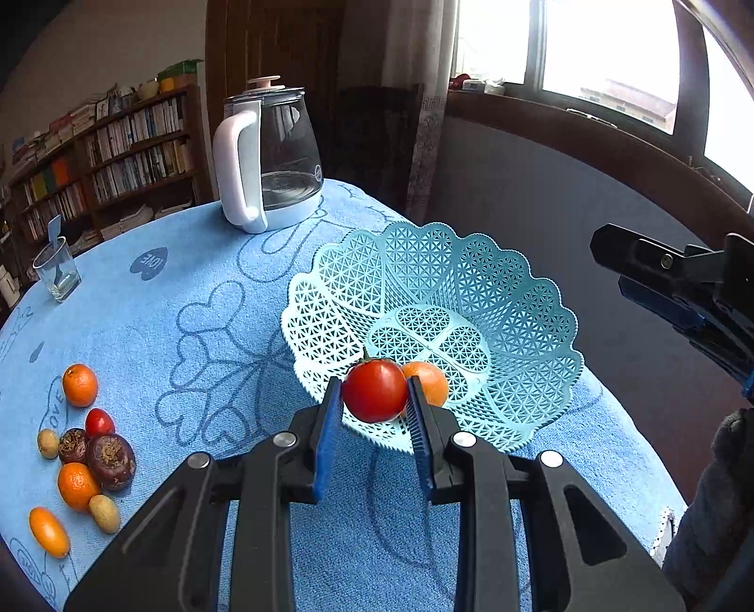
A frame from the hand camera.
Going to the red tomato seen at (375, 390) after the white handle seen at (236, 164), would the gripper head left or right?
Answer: Right.
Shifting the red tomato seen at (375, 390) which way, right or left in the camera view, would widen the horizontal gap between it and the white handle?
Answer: Right.
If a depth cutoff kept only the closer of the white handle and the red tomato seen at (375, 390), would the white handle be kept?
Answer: No.
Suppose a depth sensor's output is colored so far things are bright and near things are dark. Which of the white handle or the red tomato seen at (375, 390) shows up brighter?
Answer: The white handle.
